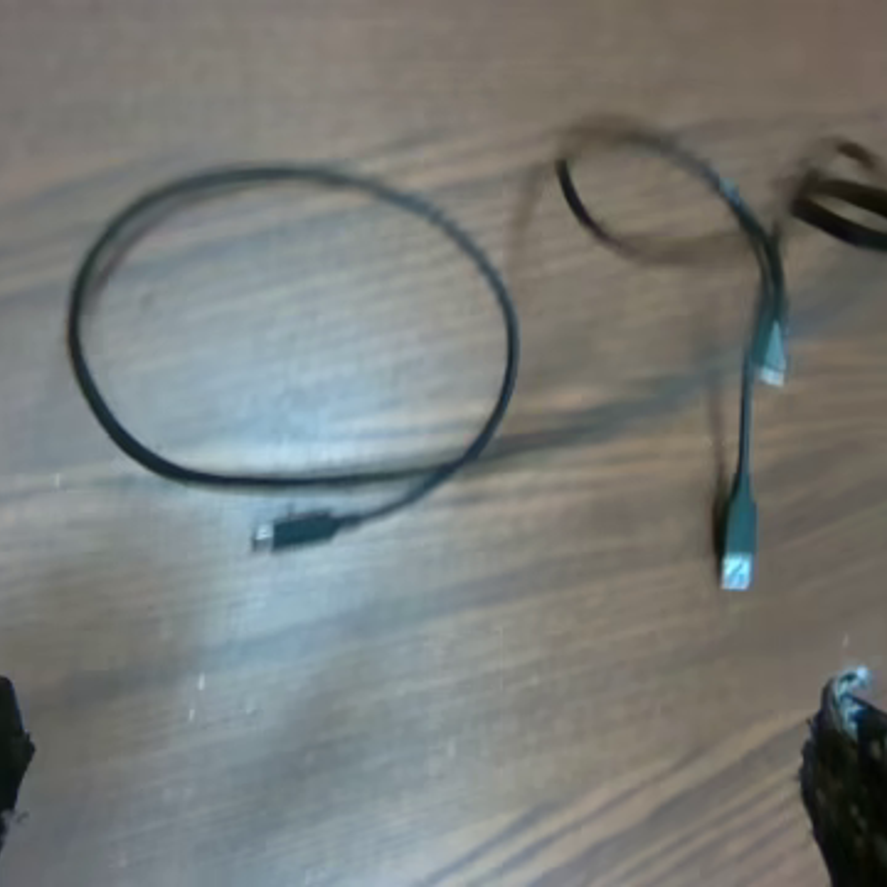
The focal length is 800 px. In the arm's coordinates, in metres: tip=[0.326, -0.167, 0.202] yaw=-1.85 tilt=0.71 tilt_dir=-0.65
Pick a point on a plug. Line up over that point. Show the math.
Plug: at (311, 528)
Spot straight below the gripper: (253, 641)
Error right in the picture ≈ 0.020 m
Error up in the picture ≈ 0.042 m
Picture right, in the arm's axes = (cos(yaw), sin(yaw)) = (cos(-1.85), sin(-1.85)) = (-0.276, -0.961)
Picture up, in the arm's axes = (-sin(yaw), cos(yaw)) = (0.961, -0.276)
Move = error right · picture right + error up · picture up = 0.020 · (-0.276, -0.961) + 0.042 · (0.961, -0.276) = (0.035, -0.031) m
Goal = tip + move = (0.326, -0.167) + (0.035, -0.031) = (0.361, -0.198) m
Distance to move = √(0.035² + (-0.031)²) = 0.047 m
Lined up to begin with (within 0.02 m)? 0.047 ≥ 0.02, so no
